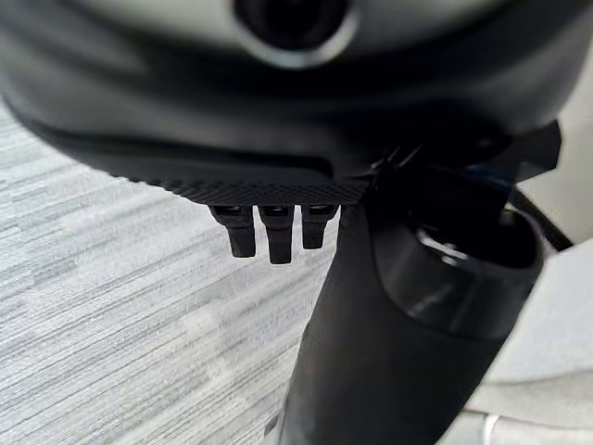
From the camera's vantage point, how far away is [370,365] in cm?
7.9

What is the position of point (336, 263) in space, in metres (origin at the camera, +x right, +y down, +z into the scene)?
(0.008, 0.010, 0.088)

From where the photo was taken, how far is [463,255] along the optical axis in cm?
5.9

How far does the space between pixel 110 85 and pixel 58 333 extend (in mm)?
650

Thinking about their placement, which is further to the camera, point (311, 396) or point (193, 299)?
point (193, 299)

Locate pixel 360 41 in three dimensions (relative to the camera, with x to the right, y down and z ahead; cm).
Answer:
(0.8, -3.0, 4.4)

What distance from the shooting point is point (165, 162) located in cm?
6.1

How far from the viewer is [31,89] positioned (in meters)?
0.048

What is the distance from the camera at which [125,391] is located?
0.485m

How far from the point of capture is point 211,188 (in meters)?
0.075

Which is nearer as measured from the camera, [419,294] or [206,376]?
[419,294]

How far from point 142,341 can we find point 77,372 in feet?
0.358

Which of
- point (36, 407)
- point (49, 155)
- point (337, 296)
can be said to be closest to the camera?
point (337, 296)

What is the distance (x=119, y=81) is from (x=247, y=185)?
3.4 cm

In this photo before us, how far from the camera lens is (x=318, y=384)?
0.096m

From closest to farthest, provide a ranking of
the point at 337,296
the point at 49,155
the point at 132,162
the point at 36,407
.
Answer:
the point at 132,162 < the point at 337,296 < the point at 36,407 < the point at 49,155

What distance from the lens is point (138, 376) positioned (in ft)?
1.627

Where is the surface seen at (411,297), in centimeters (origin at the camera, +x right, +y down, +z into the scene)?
(2.4, 1.5, 6.6)

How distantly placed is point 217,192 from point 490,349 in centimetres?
8.0

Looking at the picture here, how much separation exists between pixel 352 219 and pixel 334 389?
0.056m

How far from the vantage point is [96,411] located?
469mm

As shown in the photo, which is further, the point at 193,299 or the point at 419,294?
the point at 193,299
